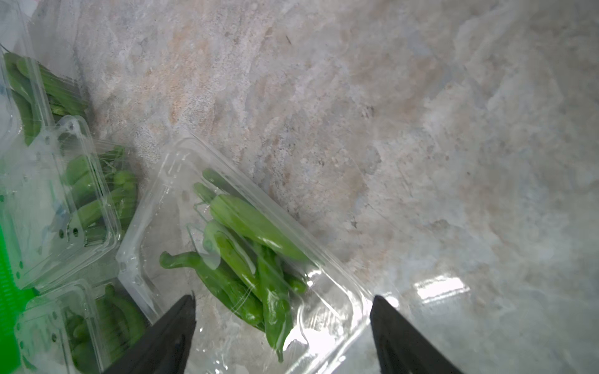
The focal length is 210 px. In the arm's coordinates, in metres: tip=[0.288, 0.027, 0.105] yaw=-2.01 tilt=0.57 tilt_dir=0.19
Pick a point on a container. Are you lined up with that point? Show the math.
Container: pixel (337, 291)
Where the gripper would land: (325, 248)
Gap right in the picture ≈ 0.010 m
Gap up in the picture ≈ -0.035 m
Picture right, in the arm's axes = (cos(yaw), sin(yaw)) = (cos(-2.01), sin(-2.01)) = (-0.425, -0.905)
Picture up, in the arm's axes = (-sin(yaw), cos(yaw)) = (0.905, -0.425)
Move = gap right × picture right + gap up × picture up = 0.010 × (-0.425, -0.905) + (-0.035) × (0.905, -0.425) = (-0.036, 0.006) m
Target = tip + move = (0.288, 0.027) + (-0.036, 0.006) = (0.252, 0.033) m
Length of the move = √((-0.036)² + 0.006²) = 0.036 m
Lined up (within 0.02 m)? 0.036 ≥ 0.02, so no
